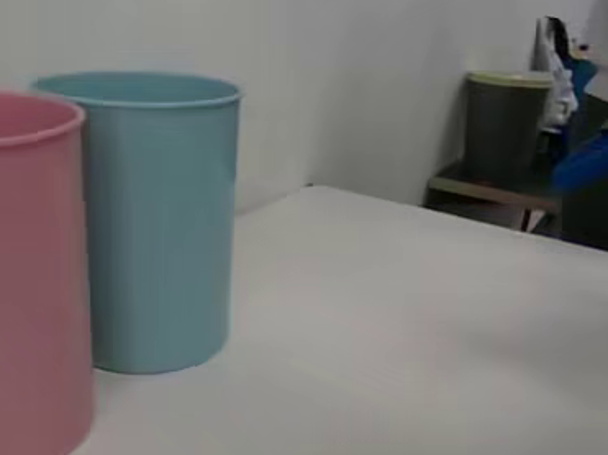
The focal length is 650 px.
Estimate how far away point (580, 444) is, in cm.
48.2
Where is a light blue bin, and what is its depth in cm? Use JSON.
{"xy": [159, 172], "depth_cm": 45.9}
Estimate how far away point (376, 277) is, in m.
0.75
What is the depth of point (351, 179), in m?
1.19
